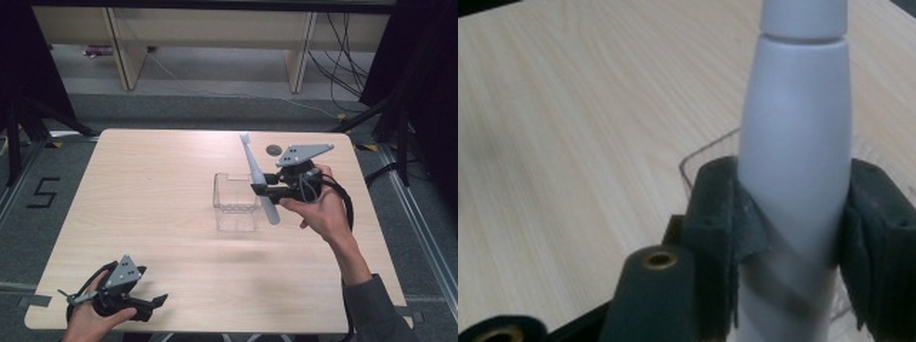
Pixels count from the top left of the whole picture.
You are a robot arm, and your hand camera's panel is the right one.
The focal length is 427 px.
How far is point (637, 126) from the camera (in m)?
0.383
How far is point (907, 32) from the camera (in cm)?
48.2
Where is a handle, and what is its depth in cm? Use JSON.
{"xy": [793, 137], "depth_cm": 8.1}
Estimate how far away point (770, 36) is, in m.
0.080
